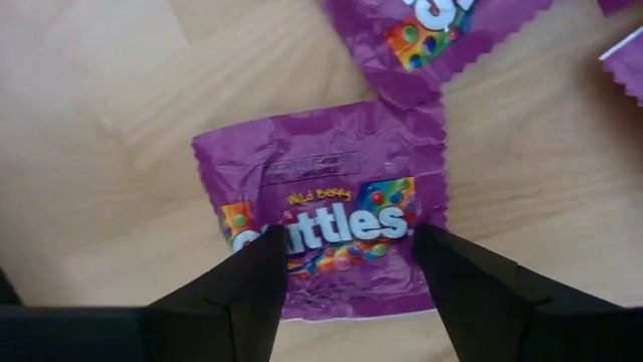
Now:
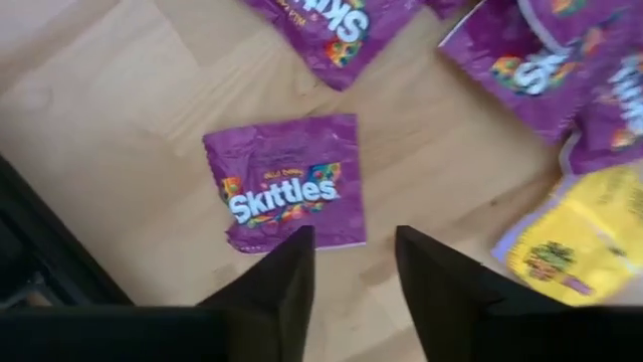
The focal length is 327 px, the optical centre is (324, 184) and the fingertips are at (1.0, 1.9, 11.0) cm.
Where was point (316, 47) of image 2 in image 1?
[374, 30]
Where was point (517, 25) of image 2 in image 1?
out of view
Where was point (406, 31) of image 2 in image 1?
[536, 25]
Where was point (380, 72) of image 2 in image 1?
[476, 92]
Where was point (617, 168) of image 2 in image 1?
out of view
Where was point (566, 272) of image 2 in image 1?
out of view
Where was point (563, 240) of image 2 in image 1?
out of view
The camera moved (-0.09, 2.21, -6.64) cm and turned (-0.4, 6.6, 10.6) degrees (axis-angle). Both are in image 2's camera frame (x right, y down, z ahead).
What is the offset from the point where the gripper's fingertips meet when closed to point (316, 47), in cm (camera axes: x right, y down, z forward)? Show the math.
In image 1: (374, 30)
Lens distortion: small
Without the rotation = (374, 30) rotated by (0.4, -6.6, -10.6) degrees = (307, 25)
Disparity in y = 25 - 47 = -22 px
Pixels from centre = 25 - 184 = -159 px
Depth = (focal length * move down - pixels from centre * move ahead) / disparity = (327 * 2.21 - (-159) * (-6.64)) / (-22) = (722.67 - 1055.76) / (-22) = -333.09 / (-22) = 15.1 cm
Right of the camera = (x - centre x) * depth / focal length = (316 - 324) * 15.1 / 327 = -0.4 cm
Down from the camera = (y - centre y) * depth / focal length = (47 - 184) * 15.1 / 327 = -6.3 cm
From the fingertips = (right, down, depth) - fingertips = (-0.4, -6.3, 15.1) - (1.0, 1.9, 11.0) = (-1.4, -8.2, 4.1) cm
Would closing now pinch that exact spot? no
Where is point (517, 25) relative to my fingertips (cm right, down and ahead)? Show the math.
In image 1: out of view, so can't triangulate
Depth by eye ~ 13.9 cm
Right of the camera ~ 8.4 cm
Down from the camera ~ -6.8 cm
From the fingertips = (right, down, depth) - fingertips = (8.4, -6.8, 13.9) - (1.0, 1.9, 11.0) = (7.4, -8.7, 2.9) cm
Would closing now pinch that exact spot? no
